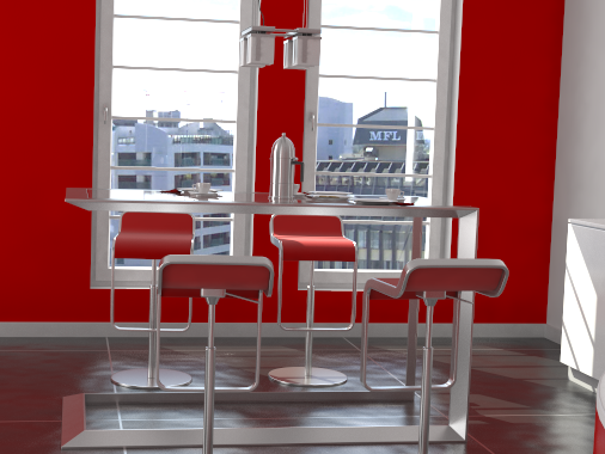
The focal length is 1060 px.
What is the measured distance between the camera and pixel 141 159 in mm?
6563

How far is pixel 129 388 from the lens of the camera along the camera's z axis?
521 centimetres

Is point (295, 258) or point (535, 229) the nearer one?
point (295, 258)

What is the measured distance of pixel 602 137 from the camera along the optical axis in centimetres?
642

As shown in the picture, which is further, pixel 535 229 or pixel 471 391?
pixel 535 229

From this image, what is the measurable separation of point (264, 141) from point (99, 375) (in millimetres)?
1911

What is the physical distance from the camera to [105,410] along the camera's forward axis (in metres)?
4.79

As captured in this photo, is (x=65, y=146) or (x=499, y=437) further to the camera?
(x=65, y=146)

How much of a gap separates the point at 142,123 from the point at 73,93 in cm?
48

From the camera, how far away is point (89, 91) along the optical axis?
20.8ft

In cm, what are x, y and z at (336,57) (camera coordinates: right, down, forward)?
(22, -108, 677)

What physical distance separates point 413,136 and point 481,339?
139cm

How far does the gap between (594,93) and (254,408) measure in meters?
3.03

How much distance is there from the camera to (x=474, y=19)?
268 inches

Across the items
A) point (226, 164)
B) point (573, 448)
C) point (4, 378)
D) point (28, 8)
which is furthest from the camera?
point (226, 164)

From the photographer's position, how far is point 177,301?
259 inches

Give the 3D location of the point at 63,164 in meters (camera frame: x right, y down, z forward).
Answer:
(-1.44, -0.38, 6.34)

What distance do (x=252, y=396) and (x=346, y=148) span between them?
7.45 feet

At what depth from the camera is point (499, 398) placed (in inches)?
211

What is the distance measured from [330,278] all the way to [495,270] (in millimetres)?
3045

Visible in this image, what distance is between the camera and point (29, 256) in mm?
6351

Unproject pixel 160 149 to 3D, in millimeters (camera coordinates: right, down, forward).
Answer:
(-885, -481, 6583)

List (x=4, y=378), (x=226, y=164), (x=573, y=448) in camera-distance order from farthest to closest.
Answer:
(x=226, y=164)
(x=4, y=378)
(x=573, y=448)
